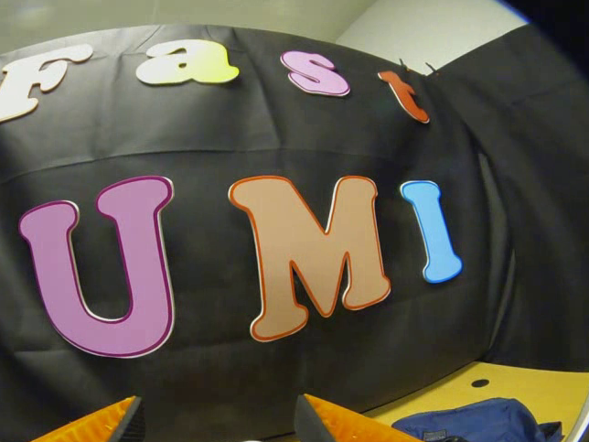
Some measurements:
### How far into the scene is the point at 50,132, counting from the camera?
Approx. 39.9 cm

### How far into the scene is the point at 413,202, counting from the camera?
Approx. 66.8 cm

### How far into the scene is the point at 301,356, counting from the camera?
Approx. 48.9 cm

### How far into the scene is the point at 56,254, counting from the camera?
Approx. 35.9 cm

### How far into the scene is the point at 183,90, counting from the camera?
Approx. 54.0 cm

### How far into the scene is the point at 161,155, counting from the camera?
Approx. 47.1 cm

